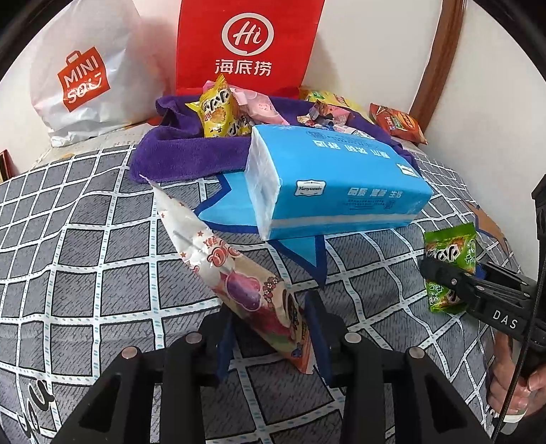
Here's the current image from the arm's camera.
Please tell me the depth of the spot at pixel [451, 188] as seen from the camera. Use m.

about 0.330 m

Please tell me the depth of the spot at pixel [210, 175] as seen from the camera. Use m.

about 0.200 m

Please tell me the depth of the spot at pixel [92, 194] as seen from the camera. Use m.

about 0.152 m

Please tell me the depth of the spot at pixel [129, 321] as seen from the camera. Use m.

about 0.095 m

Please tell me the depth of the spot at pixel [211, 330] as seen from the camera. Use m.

about 0.078 m

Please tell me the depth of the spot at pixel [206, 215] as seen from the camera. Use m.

about 0.163 m

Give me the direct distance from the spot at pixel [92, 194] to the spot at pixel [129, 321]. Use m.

about 0.134 m

